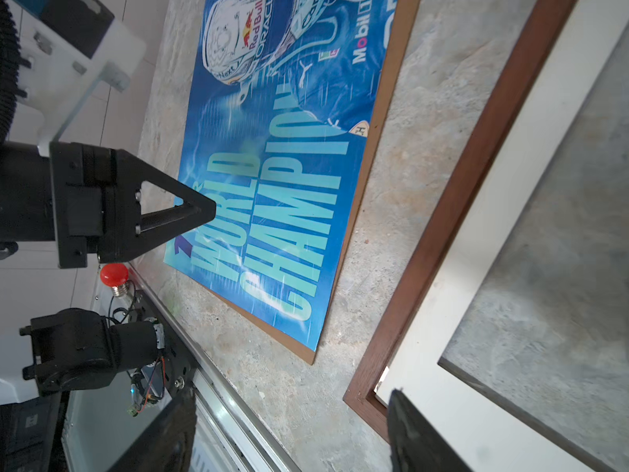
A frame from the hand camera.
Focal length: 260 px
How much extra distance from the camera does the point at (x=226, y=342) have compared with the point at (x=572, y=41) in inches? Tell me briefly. It's 5.6 inches deeper.
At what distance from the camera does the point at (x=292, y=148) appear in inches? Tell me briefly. The point at (x=292, y=148) sits about 11.1 inches away.
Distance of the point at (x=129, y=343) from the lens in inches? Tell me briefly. The camera is 13.3 inches from the point at (x=129, y=343).
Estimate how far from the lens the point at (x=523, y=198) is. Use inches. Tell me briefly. It's about 6.9 inches away.
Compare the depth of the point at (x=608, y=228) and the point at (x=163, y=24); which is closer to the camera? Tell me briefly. The point at (x=608, y=228), it seems.
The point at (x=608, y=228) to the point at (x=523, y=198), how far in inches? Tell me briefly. Estimated: 1.5 inches.
